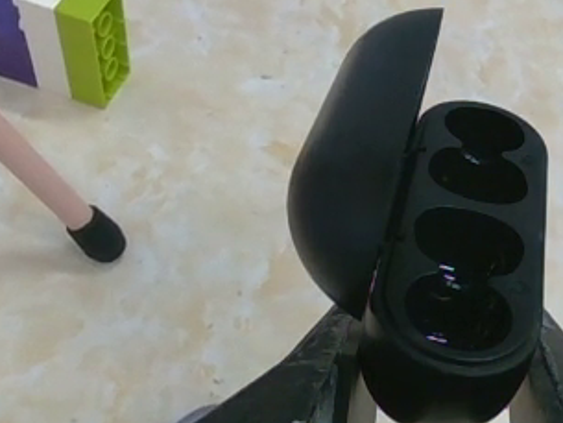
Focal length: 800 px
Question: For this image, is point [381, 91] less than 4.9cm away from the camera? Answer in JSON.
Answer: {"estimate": false}

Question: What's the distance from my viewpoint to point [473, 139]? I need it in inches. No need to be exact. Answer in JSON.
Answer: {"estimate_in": 5}

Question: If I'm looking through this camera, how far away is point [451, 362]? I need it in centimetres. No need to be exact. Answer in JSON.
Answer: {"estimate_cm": 10}

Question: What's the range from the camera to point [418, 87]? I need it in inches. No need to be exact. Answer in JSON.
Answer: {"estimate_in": 5}

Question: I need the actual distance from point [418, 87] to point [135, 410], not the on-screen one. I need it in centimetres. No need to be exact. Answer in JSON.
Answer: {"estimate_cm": 28}

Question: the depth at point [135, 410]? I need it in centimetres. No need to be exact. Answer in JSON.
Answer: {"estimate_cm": 37}

